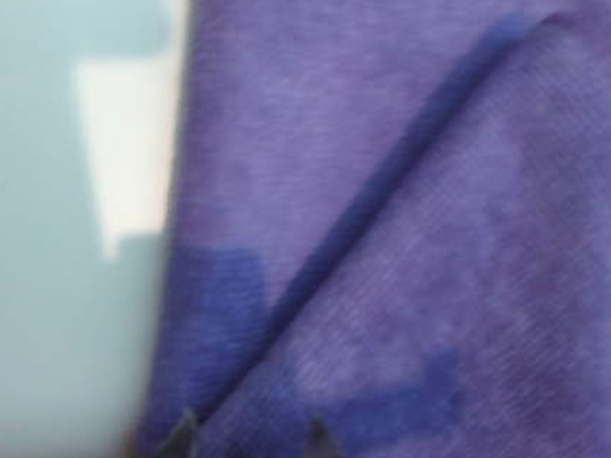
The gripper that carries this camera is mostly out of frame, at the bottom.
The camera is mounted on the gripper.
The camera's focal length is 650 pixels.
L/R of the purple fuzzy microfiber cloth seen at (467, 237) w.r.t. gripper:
right
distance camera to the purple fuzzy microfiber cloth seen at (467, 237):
15 centimetres
